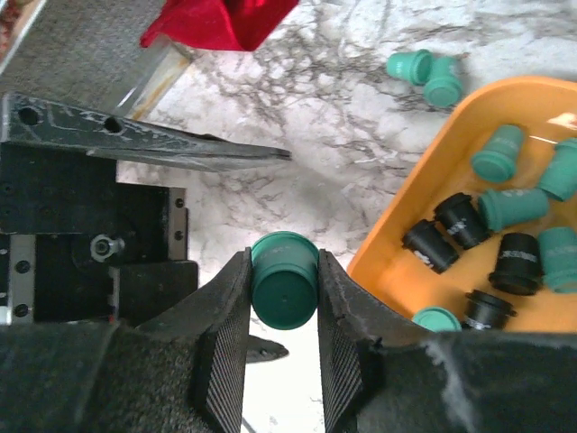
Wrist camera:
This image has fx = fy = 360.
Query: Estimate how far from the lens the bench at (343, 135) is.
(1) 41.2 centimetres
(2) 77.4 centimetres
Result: (1) 41.2 centimetres
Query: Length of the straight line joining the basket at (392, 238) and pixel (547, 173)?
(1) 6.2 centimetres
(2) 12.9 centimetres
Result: (2) 12.9 centimetres
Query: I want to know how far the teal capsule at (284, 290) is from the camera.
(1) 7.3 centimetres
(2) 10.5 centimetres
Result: (2) 10.5 centimetres
